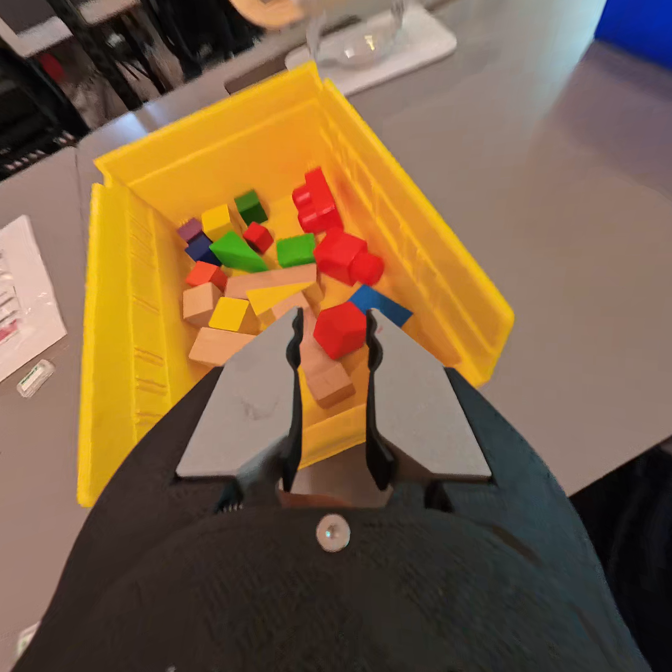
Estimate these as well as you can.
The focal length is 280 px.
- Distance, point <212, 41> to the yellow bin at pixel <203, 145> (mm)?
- roughly 1693 millimeters
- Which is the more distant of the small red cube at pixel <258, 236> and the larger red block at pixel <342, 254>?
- The small red cube is farther.
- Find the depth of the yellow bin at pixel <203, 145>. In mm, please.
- It's about 264 millimeters away.
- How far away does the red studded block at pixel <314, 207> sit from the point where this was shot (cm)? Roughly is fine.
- Estimated at 27 centimeters.
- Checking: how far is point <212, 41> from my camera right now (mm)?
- It's 1339 millimeters away.
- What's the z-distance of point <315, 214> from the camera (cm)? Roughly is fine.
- The depth is 27 centimeters.
